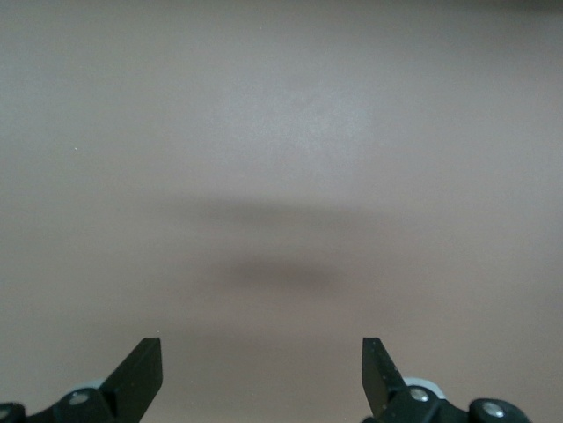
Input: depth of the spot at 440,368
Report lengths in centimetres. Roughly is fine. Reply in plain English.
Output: The z-distance from the camera to the spot at 440,368 is 50 cm.
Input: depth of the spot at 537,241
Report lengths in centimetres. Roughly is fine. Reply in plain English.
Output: The z-distance from the camera to the spot at 537,241 is 47 cm.
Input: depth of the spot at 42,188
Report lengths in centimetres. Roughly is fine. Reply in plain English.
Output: The z-distance from the camera to the spot at 42,188 is 48 cm.
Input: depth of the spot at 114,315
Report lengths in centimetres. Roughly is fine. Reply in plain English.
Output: The z-distance from the camera to the spot at 114,315 is 50 cm.
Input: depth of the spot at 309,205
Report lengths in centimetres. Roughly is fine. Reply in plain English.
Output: The z-distance from the camera to the spot at 309,205 is 47 cm.
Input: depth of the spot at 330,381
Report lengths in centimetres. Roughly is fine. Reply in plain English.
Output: The z-distance from the camera to the spot at 330,381 is 51 cm.
